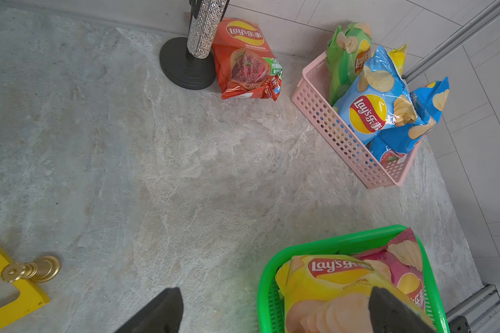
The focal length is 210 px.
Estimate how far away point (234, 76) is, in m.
0.405
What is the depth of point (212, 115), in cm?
43.7
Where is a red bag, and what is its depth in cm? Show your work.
Pixel: (248, 68)
Endpoints: (214, 58), (276, 60)
Span in the image = sqrt((276 - 214)^2 + (60 - 58)^2) = 62 px
True span: about 12.5 cm
Distance from the camera = focal length * true span / span in the image = 210 * 12.5 / 62 = 42.3 cm
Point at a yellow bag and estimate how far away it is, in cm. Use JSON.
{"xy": [326, 284], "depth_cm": 24.3}
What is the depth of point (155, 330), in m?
0.074
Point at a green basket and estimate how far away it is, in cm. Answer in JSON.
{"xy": [355, 242], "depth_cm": 38.1}
